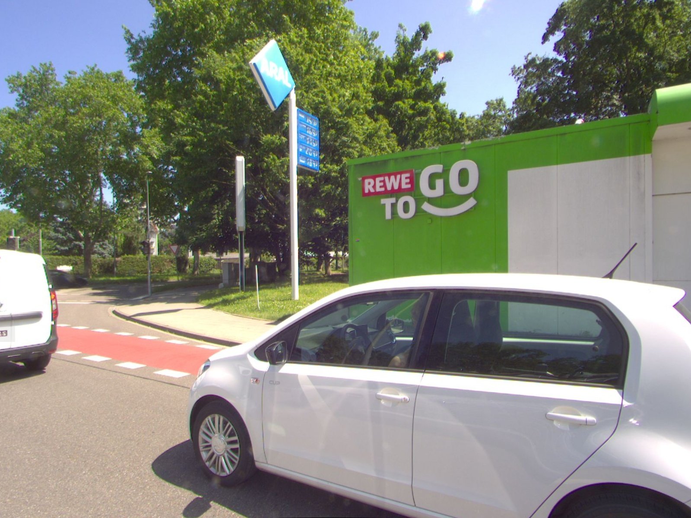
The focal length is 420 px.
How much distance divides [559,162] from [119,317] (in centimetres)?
1315

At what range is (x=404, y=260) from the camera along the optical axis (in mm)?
9648

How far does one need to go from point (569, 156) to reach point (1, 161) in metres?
42.5

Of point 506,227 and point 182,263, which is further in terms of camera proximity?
point 182,263

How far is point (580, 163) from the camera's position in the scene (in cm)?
793

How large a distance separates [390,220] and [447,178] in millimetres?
1521

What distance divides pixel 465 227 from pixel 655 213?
3155 mm

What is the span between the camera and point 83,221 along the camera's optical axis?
37.9 metres

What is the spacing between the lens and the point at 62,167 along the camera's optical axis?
34.9 meters

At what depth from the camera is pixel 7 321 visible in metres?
5.50

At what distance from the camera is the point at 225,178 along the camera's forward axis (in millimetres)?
22483

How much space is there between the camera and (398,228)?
31.8ft

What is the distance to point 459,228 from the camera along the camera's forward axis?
900cm

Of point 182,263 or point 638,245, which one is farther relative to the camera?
point 182,263

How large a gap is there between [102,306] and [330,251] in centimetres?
1671

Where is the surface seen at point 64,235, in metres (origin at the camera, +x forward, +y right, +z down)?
(54.23, -37.02, -3.03)

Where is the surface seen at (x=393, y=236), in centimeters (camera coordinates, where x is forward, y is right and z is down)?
(979, 109, -49)

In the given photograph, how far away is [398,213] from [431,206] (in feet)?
2.52

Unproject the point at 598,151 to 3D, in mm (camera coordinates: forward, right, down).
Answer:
(7807, 4507, -1833)

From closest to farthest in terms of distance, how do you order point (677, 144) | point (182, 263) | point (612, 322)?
point (612, 322) < point (677, 144) < point (182, 263)

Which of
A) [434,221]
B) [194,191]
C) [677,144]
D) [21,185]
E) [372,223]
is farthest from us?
[21,185]

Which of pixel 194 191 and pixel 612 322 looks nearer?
pixel 612 322

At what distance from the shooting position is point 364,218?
10133mm
